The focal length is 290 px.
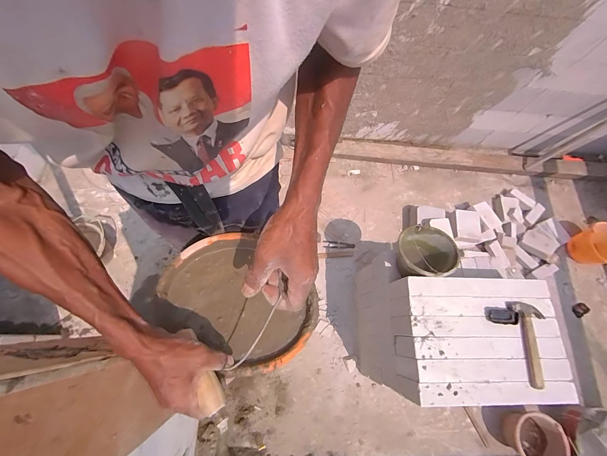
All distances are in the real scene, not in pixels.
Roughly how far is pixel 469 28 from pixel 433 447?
2.186 metres

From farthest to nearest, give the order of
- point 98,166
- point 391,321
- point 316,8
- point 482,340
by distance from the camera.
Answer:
point 391,321, point 482,340, point 98,166, point 316,8

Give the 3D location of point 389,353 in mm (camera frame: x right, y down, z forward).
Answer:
(374, 548, 1257)

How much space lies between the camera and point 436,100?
1.805 metres

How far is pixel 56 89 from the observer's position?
0.649ft

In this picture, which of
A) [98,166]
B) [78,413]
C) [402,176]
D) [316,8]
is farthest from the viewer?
[402,176]

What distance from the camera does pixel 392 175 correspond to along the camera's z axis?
7.020 feet

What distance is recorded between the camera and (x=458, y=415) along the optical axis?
5.376ft

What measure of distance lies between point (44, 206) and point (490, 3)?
176.5 centimetres

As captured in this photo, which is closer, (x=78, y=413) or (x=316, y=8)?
(x=316, y=8)

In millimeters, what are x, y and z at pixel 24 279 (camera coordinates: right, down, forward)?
(-288, 53, 296)

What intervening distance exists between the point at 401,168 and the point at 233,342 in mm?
1988

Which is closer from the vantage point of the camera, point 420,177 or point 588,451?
point 588,451

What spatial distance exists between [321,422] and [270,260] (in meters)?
1.691

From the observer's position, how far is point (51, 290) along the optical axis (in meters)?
0.307

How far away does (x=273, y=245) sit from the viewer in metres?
0.322

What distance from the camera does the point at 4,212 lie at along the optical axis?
0.293m

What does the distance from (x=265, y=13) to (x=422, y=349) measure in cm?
111.1

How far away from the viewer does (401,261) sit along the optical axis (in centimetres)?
122.5

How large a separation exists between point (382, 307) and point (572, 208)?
1831 millimetres

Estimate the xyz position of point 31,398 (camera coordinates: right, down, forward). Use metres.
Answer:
(-0.406, 0.254, 0.429)

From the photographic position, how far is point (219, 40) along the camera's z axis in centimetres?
19.3

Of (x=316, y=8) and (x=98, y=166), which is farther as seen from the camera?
(x=98, y=166)
